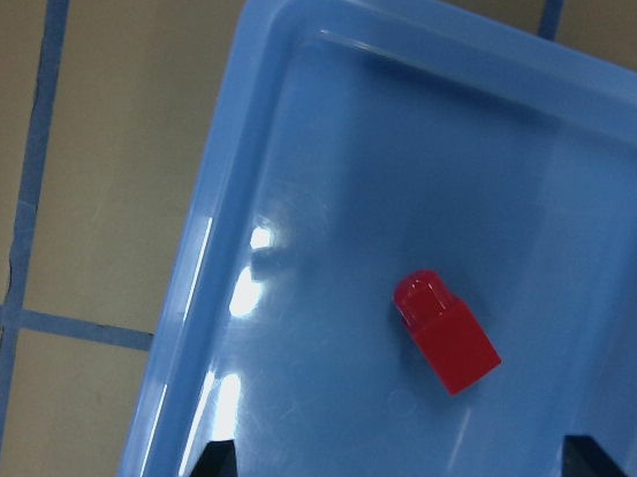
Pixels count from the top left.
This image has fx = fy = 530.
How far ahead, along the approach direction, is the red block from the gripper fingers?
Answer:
9 centimetres
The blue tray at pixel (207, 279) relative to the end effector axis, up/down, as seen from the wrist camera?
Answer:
4 centimetres up
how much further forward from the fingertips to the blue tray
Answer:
9 centimetres
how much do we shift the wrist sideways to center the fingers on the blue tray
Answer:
8 centimetres left
